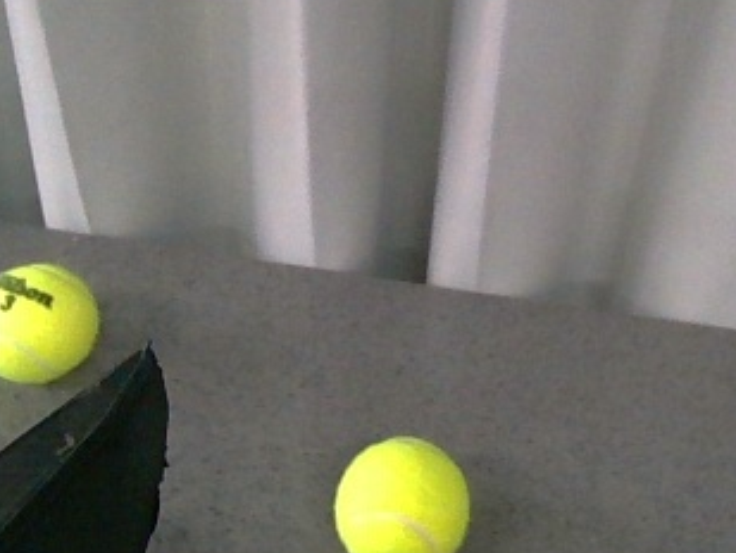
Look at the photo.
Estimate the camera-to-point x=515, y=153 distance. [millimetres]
583 mm
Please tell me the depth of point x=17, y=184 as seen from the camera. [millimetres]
730 mm
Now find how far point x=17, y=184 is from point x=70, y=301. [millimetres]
211 mm
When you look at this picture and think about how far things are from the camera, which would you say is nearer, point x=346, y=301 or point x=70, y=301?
point x=70, y=301
